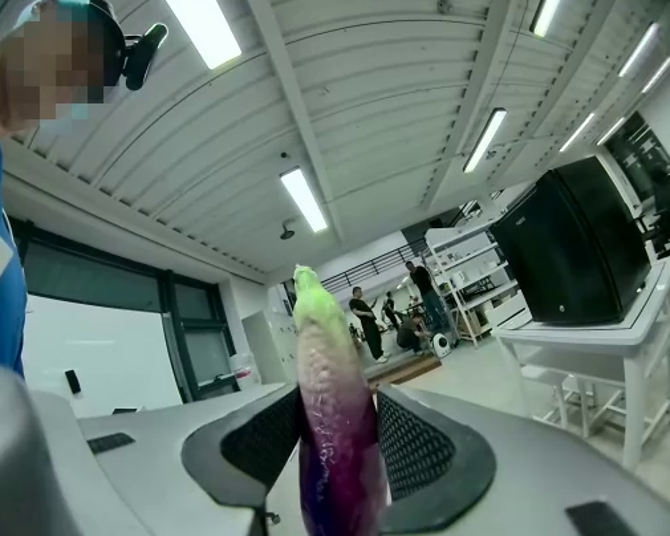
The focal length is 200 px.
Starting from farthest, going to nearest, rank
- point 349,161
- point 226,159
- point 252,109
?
point 349,161, point 226,159, point 252,109

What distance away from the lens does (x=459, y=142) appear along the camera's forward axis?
7.391 ft

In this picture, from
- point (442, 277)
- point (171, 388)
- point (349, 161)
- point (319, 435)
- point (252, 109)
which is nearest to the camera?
point (319, 435)

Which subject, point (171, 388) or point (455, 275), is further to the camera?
point (455, 275)

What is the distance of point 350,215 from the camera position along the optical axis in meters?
3.499

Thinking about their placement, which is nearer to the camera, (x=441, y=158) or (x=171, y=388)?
(x=171, y=388)

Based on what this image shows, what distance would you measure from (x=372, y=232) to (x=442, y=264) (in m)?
1.577

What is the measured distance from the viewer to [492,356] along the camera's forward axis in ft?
6.939

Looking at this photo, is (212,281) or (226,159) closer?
(226,159)

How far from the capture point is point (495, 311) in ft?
3.533

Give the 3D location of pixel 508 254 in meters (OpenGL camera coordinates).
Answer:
(0.728, 0.073, -0.686)

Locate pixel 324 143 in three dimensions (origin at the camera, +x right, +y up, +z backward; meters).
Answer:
(-0.115, 1.311, -1.964)

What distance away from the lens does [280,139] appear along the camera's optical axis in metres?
1.740

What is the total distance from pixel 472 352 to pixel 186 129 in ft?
14.326

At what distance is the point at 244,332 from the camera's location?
285.1 cm

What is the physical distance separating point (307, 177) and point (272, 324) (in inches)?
84.42

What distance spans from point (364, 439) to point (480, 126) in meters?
3.585

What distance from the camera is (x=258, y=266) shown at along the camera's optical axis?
3.894 m

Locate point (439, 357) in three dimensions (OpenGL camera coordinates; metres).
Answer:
(1.818, -1.528, -3.013)

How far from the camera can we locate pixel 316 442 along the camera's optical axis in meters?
0.079

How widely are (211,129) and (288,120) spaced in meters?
0.660

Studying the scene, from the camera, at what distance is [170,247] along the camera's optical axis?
79.34 inches

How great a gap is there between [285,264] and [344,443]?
173.45 inches
